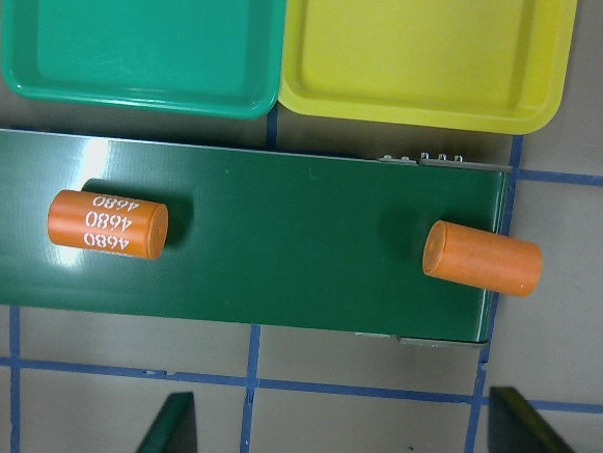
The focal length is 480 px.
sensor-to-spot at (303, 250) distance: 41.4 centimetres
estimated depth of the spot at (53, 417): 50.9 centimetres
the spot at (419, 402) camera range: 50.5 centimetres
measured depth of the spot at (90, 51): 44.8 centimetres
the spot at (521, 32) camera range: 44.5 centimetres
